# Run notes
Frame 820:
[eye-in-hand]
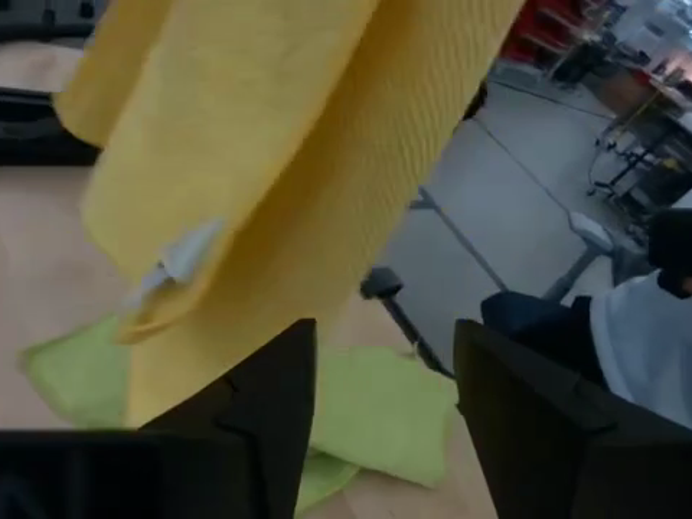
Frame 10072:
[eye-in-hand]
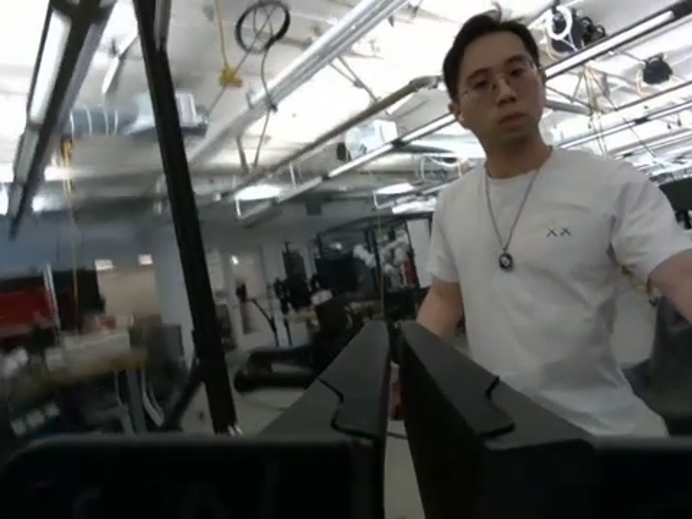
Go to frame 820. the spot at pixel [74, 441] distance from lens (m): 0.03
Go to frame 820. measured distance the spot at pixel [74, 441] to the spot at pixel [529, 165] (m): 4.05
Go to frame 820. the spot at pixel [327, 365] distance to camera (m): 0.34
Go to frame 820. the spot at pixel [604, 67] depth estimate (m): 4.47
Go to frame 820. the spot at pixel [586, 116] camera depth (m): 5.16
